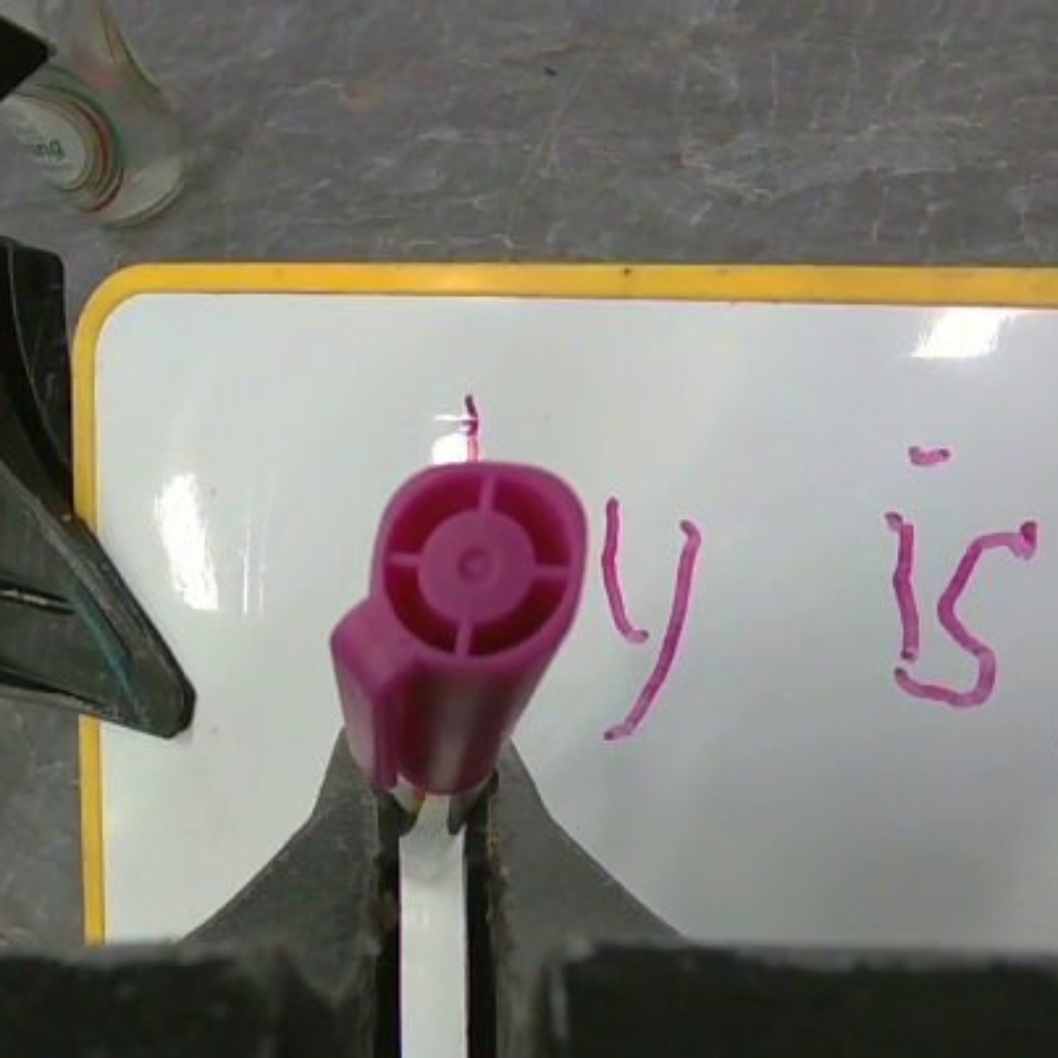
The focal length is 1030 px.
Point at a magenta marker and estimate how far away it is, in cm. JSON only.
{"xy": [447, 644], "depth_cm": 6.6}
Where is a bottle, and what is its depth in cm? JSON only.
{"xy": [93, 119], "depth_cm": 43.7}
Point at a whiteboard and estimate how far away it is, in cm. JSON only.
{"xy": [972, 707], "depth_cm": 16.6}
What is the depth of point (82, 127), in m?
0.437
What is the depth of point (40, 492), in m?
0.231
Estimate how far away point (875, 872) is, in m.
0.177
